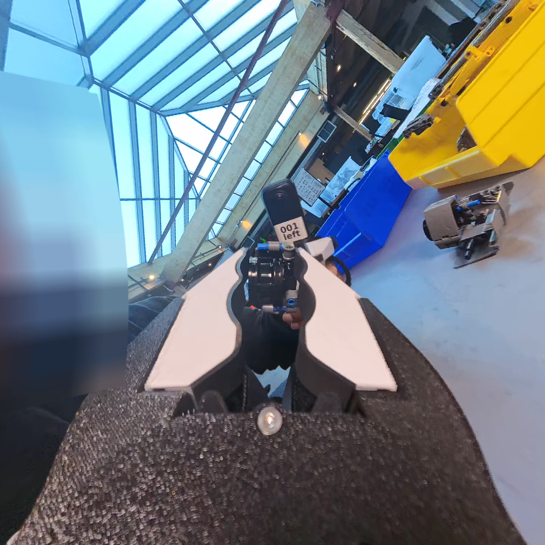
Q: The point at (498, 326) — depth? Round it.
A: The depth is 15 centimetres.
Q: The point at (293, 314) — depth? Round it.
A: The depth is 29 centimetres.
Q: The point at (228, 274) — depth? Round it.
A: The depth is 11 centimetres.
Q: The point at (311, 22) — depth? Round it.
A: The depth is 416 centimetres.
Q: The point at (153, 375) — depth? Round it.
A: The depth is 6 centimetres.
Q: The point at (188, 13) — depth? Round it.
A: The depth is 386 centimetres.
